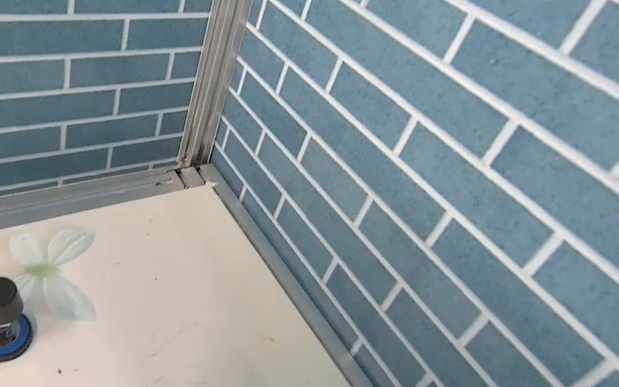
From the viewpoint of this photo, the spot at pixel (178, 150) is 25.1 inches away.
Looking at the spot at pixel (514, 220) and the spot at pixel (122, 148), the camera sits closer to the spot at pixel (514, 220).
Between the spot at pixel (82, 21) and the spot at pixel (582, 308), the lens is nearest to the spot at pixel (582, 308).
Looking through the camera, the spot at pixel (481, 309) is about 16.2 inches away.
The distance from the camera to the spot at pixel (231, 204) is 23.4 inches.
